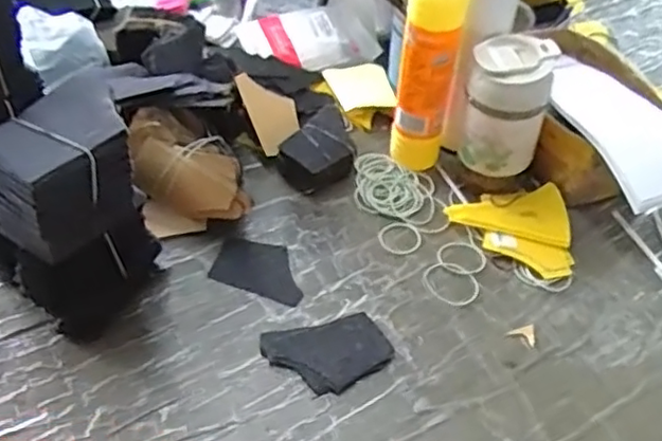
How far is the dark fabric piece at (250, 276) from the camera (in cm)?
64.6
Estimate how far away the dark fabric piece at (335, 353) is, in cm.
57.8
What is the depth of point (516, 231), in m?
0.684
